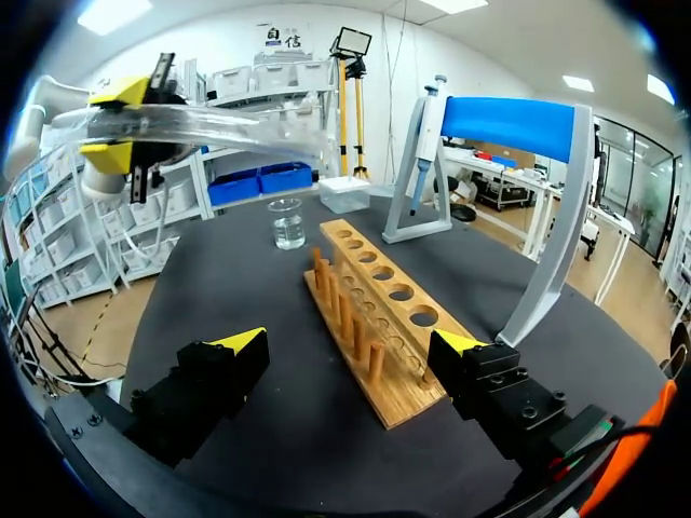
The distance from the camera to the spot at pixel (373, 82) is 2006 mm.
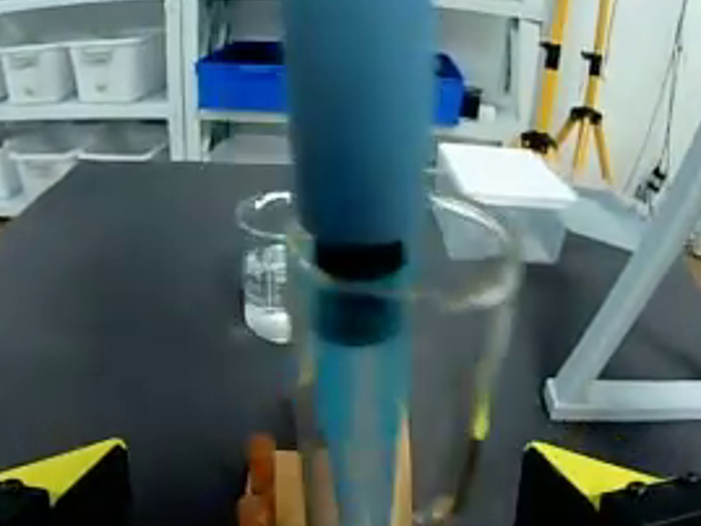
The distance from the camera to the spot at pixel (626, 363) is 357 mm.
